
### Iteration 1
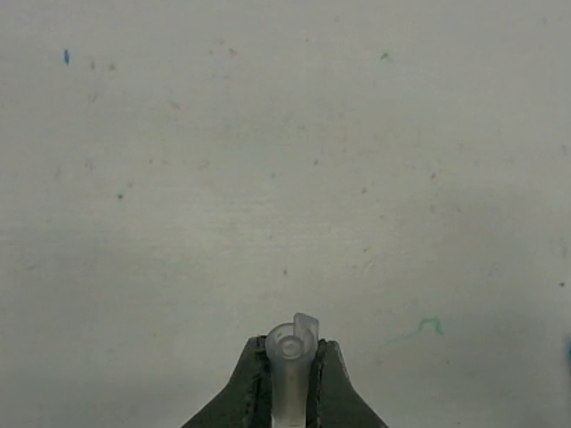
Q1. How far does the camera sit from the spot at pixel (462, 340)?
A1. Close to 11.2 inches.

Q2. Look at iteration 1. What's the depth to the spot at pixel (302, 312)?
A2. I'd say 10.3 inches.

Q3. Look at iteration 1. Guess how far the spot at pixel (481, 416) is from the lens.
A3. Estimated at 11.1 inches.


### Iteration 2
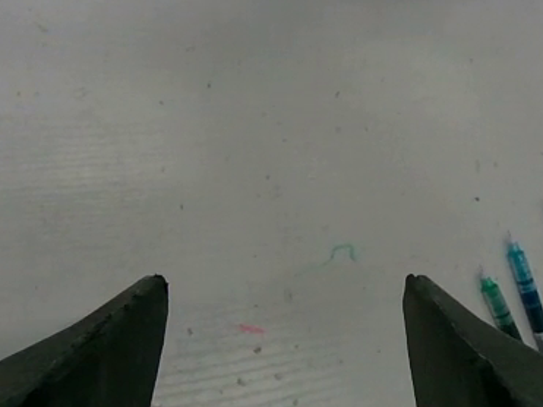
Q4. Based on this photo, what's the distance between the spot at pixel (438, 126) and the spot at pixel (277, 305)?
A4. Roughly 5.5 inches in a straight line.

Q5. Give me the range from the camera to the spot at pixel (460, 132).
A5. Looks like 12.9 inches.

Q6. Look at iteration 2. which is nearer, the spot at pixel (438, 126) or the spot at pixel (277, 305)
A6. It looks like the spot at pixel (277, 305) is nearer.

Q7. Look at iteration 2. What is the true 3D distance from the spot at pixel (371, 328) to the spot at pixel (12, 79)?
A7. I'd say 7.8 inches.

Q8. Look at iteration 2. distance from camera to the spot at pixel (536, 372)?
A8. About 3.2 inches from the camera.

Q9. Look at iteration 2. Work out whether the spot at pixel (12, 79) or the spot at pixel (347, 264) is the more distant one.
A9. The spot at pixel (347, 264) is more distant.

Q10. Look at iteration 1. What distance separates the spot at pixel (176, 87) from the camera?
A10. The depth is 10.3 inches.

